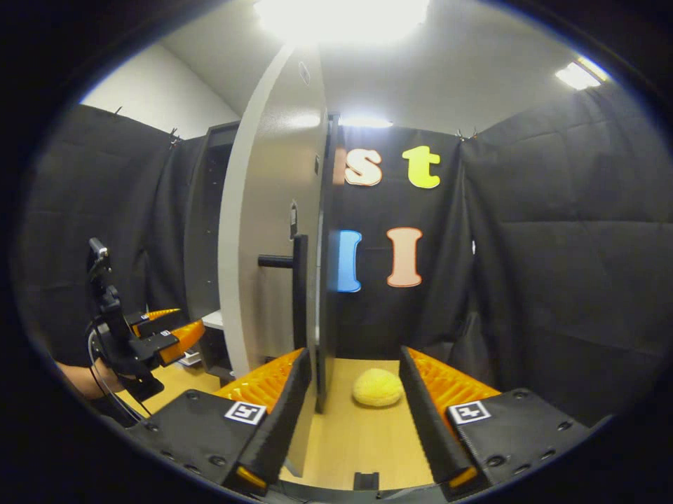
- camera-to-spot at pixel x=535, y=211 distance: 21.0 inches.
- depth at the spot at pixel x=270, y=369: 4.1 inches.
- farthest of the spot at pixel x=427, y=351 and the spot at pixel x=453, y=391: The spot at pixel x=427, y=351.
